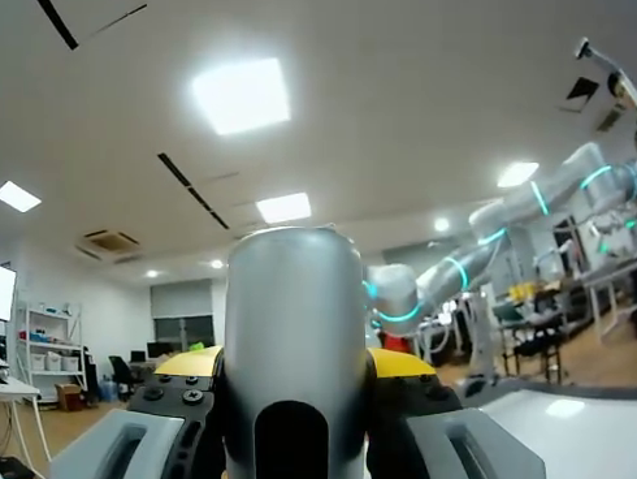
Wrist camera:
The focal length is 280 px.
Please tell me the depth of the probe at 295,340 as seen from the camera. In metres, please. 0.076 metres
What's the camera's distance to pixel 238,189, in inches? 111.8 inches
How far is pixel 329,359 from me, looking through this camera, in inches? 3.0 inches
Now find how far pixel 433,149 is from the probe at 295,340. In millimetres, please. 3116 millimetres
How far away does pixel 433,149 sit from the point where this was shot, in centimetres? 273.0 centimetres
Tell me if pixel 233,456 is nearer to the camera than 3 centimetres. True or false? false
